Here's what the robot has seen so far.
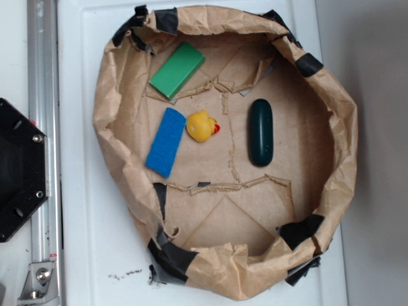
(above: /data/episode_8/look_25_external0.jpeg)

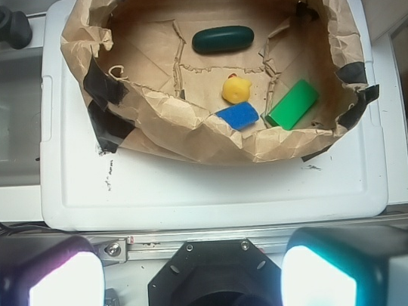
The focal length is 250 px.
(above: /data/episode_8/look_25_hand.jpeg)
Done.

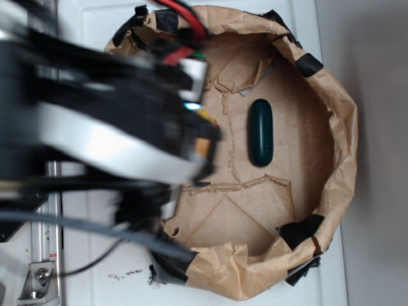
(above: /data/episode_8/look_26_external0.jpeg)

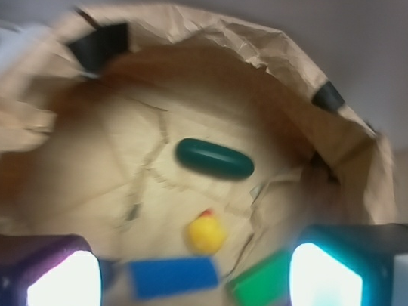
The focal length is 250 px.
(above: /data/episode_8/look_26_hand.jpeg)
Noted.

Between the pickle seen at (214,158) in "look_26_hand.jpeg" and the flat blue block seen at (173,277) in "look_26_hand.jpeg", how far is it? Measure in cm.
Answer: About 10.7 centimetres apart.
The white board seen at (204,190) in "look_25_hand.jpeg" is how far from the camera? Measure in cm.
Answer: That's 29.9 centimetres.
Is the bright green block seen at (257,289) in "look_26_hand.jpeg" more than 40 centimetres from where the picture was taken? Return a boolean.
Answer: False
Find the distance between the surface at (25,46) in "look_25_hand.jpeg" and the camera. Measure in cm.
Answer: The surface at (25,46) in "look_25_hand.jpeg" sits about 32.8 centimetres away.
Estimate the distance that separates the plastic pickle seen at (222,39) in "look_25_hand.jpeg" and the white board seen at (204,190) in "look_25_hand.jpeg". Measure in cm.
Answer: 17.9 centimetres or so.
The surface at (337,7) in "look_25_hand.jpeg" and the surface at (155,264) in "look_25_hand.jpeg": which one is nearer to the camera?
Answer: The closer one is the surface at (337,7) in "look_25_hand.jpeg".
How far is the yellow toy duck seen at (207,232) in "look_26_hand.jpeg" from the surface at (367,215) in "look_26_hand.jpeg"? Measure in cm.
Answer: They're about 11.6 centimetres apart.
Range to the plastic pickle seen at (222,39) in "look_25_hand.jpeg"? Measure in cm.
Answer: 29.6 centimetres from the camera.
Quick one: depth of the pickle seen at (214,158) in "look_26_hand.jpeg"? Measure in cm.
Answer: It's 22.5 centimetres away.
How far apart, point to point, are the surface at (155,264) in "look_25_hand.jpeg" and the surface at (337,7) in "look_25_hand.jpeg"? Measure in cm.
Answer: I'd say 32.1 centimetres.
